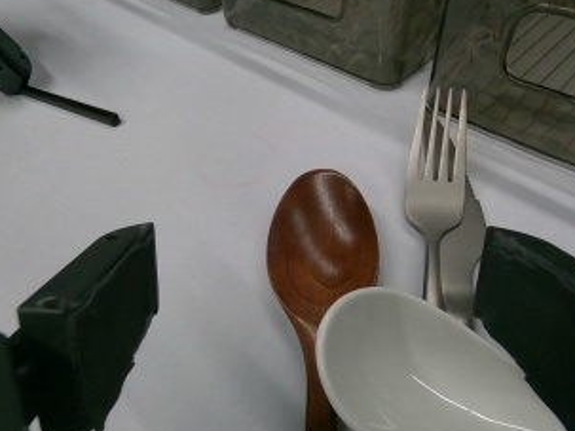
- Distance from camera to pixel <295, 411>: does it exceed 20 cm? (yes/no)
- No
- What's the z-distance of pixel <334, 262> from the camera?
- Approximately 14.6 cm
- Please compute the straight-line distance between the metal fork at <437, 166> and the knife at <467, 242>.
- Approximately 4.3 cm
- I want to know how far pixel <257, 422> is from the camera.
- Approximately 12.5 cm
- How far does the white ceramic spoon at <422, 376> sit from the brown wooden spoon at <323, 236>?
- Approximately 5.7 cm
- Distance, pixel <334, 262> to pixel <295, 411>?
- Approximately 5.0 cm
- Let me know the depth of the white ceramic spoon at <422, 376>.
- Approximately 11.4 cm
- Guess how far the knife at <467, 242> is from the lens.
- Approximately 15.8 cm
